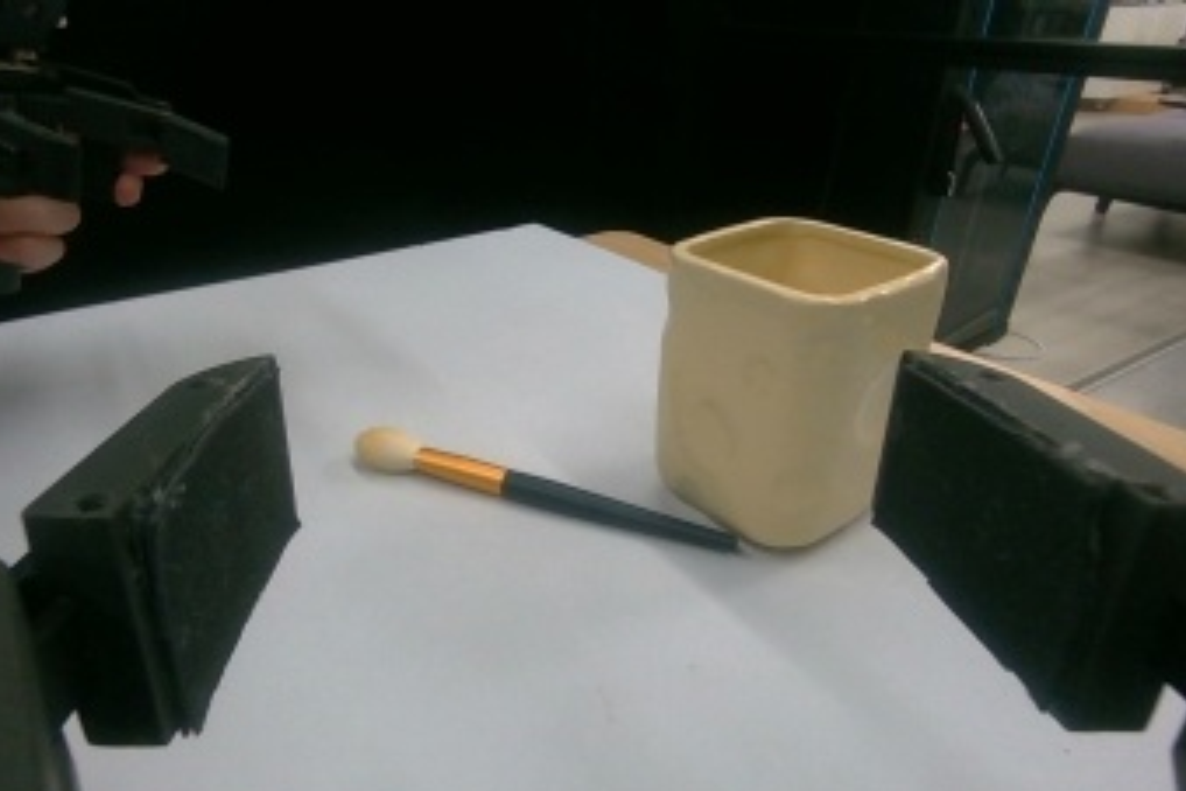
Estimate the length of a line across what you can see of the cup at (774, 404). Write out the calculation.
True span ≈ 13.9 cm
Endpoints: (742, 536), (821, 221)
Apparent span = √((821 - 742)² + (536 - 221)²) = 325 px
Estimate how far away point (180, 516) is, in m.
0.076
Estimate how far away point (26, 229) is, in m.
0.361
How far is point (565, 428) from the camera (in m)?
0.397
